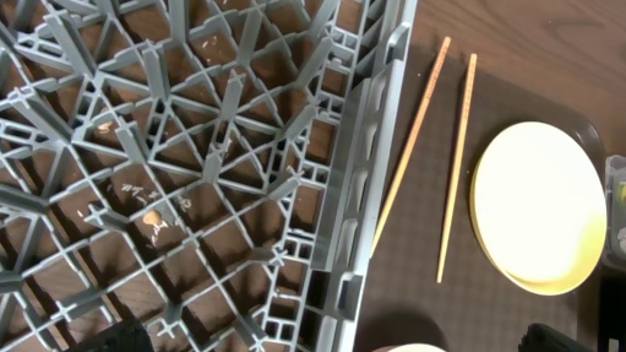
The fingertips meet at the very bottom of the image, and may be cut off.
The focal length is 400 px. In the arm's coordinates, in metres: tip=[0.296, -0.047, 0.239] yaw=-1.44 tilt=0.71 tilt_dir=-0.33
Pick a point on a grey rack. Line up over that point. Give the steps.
Grey rack: pixel (9, 190)
Spot straight below the gripper: (225, 289)
Offset right in the image ≈ -0.148 m
Offset up in the image ≈ 0.067 m
Image right, in the arm's axes = (cos(yaw), sin(yaw)) = (cos(-1.44), sin(-1.44)) = (0.130, -0.991)
Image up, in the arm's axes = (-sin(yaw), cos(yaw)) = (0.991, 0.130)
Move = offset right × image right + offset up × image up = -0.148 × (0.130, -0.991) + 0.067 × (0.991, 0.130) = (0.047, 0.155) m
New position = tip + move = (0.296, -0.047) + (0.047, 0.155) = (0.343, 0.108) m
Distance to move = √(0.047² + 0.155²) = 0.162 m
Already lined up (within 0.02 m)? 0.162 ≥ 0.02, so no
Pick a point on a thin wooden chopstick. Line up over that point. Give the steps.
Thin wooden chopstick: pixel (472, 61)
Spot straight below the gripper: (225, 289)
Offset right in the image ≈ 0.237 m
Offset up in the image ≈ 0.232 m
Image right, in the arm's axes = (cos(yaw), sin(yaw)) = (cos(-1.44), sin(-1.44)) = (0.130, -0.991)
Image up, in the arm's axes = (-sin(yaw), cos(yaw)) = (0.991, 0.130)
Move = offset right × image right + offset up × image up = 0.237 × (0.130, -0.991) + 0.232 × (0.991, 0.130) = (0.261, -0.205) m
New position = tip + move = (0.296, -0.047) + (0.261, -0.205) = (0.557, -0.252) m
Distance to move = √(0.261² + (-0.205)²) = 0.332 m
Already lined up (within 0.02 m)? 0.332 ≥ 0.02, so no
